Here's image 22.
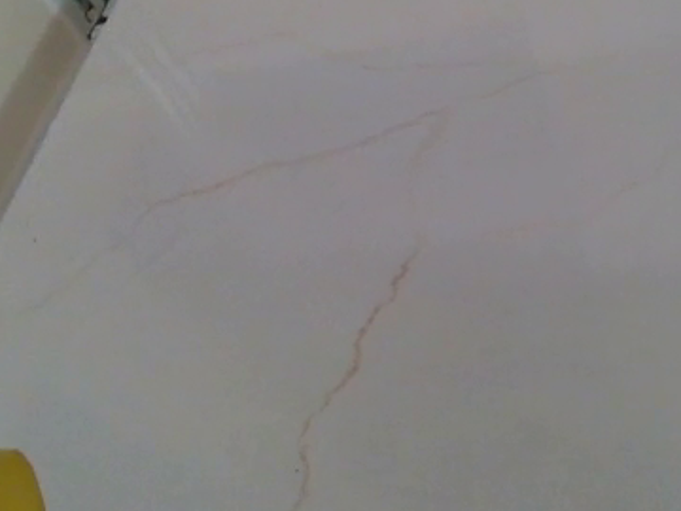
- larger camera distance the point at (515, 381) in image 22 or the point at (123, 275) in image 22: point at (123, 275) in image 22
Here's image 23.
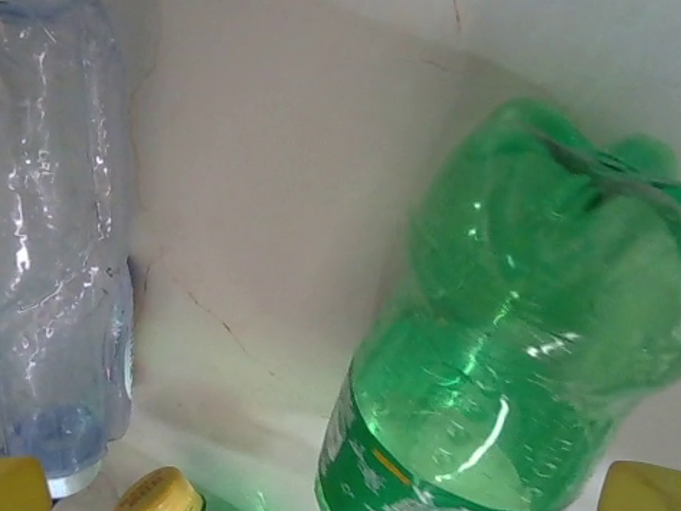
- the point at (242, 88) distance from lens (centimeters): 15.6
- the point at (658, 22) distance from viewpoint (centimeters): 12.1
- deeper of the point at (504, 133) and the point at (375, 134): point at (375, 134)
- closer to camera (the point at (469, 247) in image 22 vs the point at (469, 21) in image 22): point at (469, 247) in image 22
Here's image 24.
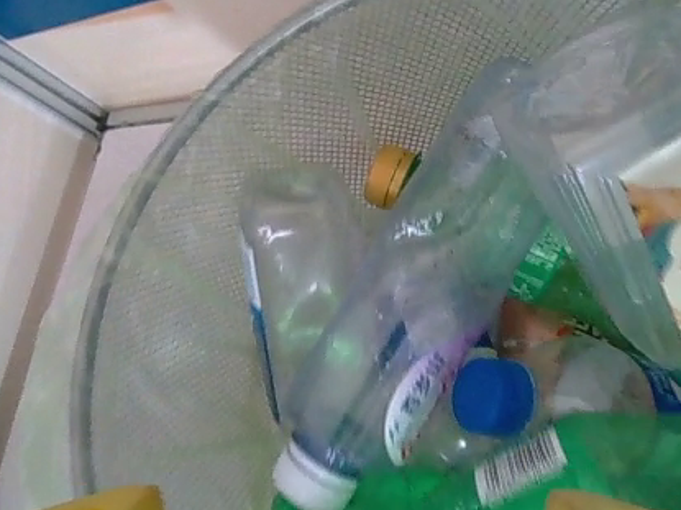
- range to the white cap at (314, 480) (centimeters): 24.0
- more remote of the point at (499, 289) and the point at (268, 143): point at (268, 143)
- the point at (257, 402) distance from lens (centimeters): 32.2
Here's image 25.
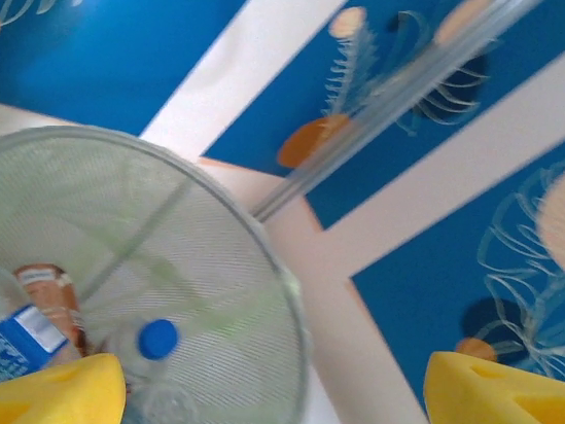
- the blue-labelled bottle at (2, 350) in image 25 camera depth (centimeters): 26.0
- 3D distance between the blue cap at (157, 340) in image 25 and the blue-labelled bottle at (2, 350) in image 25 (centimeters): 10.4
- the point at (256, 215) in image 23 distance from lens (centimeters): 17.2
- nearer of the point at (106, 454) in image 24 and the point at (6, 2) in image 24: point at (106, 454) in image 24
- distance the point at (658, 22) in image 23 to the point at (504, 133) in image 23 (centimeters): 3.7
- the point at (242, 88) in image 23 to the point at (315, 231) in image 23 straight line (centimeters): 4.5
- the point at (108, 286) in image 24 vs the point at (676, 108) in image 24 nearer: point at (676, 108) in image 24
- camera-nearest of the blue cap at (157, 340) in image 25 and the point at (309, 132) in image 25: blue cap at (157, 340) in image 25
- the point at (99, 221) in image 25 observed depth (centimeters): 36.3
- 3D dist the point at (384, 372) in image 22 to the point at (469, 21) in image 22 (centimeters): 16.4
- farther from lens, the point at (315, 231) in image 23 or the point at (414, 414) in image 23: point at (315, 231) in image 23
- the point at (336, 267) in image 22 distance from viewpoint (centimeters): 26.5
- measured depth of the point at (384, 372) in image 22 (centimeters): 23.4
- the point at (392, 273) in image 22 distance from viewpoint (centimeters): 25.3
